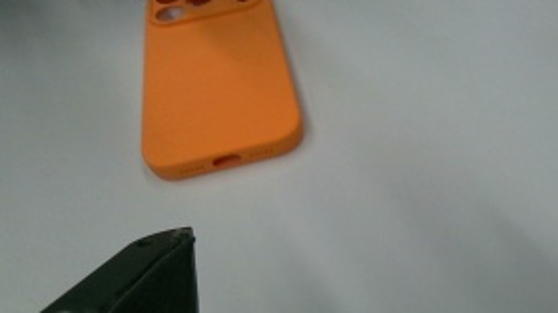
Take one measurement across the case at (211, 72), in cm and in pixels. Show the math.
Physical size ≈ 7.4 cm
Edge pixels: (144, 88), (286, 56)
Apparent size = √((286 − 144)² + (88 − 56)²) = 146 px
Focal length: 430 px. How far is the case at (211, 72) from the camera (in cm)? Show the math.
Distance from the camera = focal length × physical size ÷ apparent size = 430 × 7.4 ÷ 146 = 21.8 cm
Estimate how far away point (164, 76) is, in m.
0.223
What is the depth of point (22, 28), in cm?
28.3
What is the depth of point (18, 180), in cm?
21.1
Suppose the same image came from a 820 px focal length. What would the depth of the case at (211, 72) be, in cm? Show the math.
Distance from the camera = focal length × physical size ÷ apparent size = 820 × 7.4 ÷ 146 = 41.6 cm
